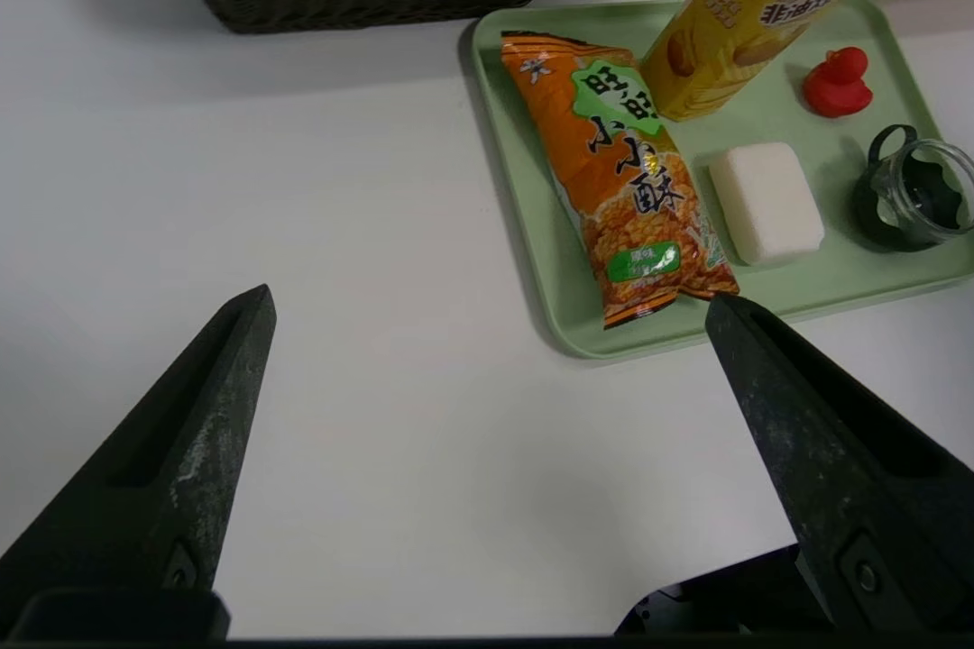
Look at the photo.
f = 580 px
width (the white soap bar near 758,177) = 6.4 centimetres.
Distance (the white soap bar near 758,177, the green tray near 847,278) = 10.7 centimetres.
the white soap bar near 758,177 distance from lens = 40.5 centimetres.
